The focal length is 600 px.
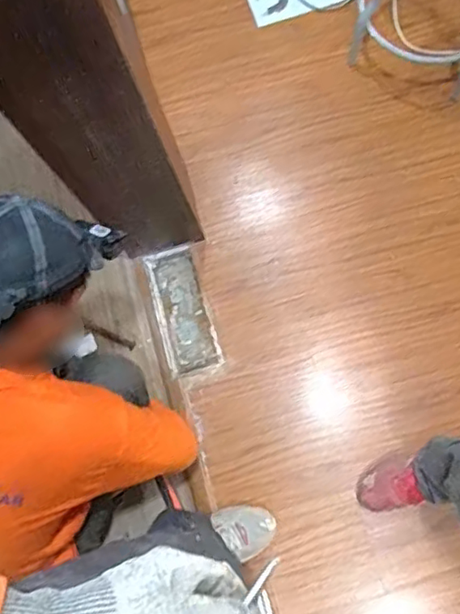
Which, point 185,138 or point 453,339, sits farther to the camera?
point 185,138

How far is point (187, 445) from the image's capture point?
1.06 metres

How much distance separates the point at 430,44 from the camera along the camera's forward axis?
167.1 centimetres

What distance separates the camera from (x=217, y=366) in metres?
1.48

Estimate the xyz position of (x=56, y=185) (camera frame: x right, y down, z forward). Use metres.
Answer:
(-0.537, -0.375, 1.833)

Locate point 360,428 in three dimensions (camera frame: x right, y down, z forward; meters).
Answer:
(0.301, 0.278, 1.398)

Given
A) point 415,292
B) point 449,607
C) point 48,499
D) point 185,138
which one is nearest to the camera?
point 48,499

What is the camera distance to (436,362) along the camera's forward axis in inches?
56.12

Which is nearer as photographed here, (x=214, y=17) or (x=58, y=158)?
(x=58, y=158)

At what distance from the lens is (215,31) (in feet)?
5.54

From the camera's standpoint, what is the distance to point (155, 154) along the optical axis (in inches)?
53.37

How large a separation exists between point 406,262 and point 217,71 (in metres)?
0.76

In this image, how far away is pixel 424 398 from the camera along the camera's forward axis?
140.4cm

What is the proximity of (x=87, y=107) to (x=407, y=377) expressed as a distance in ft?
3.09

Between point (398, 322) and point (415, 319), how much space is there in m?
0.04

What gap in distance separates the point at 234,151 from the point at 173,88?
0.27 meters

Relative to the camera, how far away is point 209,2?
1.70 metres

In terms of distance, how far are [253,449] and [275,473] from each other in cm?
7.3

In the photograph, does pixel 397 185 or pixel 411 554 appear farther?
pixel 397 185

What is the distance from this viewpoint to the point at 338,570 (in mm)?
1342

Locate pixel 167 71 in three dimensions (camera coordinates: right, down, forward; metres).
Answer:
(-0.182, -0.680, 1.682)

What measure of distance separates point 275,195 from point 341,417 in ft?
1.91

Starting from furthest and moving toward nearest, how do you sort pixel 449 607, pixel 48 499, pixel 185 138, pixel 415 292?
pixel 185 138 > pixel 415 292 > pixel 449 607 > pixel 48 499
